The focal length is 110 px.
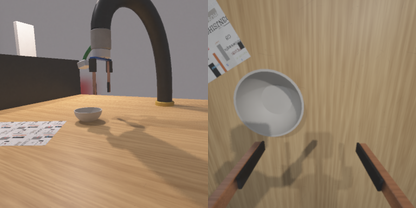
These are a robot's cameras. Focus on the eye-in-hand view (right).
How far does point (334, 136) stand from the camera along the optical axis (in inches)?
8.37

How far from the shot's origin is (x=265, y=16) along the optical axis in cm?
15.9

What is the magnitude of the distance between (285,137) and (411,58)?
0.817 feet

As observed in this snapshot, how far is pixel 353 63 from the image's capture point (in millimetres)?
174

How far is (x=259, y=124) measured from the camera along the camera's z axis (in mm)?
181

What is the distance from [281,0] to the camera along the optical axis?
6.04 inches

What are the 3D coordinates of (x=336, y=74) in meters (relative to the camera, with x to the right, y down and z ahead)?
(0.039, -0.048, 0.180)

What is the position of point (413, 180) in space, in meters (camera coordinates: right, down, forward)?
(0.218, 0.165, 0.238)

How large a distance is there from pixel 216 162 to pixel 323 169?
23.1 centimetres

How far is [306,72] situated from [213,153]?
0.26 metres

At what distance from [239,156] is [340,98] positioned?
0.24 meters

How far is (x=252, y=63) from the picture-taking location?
17.8 cm

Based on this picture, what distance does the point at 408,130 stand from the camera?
0.20 metres

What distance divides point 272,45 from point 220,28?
8.1 cm

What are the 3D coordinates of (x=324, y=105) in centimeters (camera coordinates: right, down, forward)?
(2.2, 0.4, 19.5)

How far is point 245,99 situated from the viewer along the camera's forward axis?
0.566ft

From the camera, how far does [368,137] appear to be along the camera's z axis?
211mm
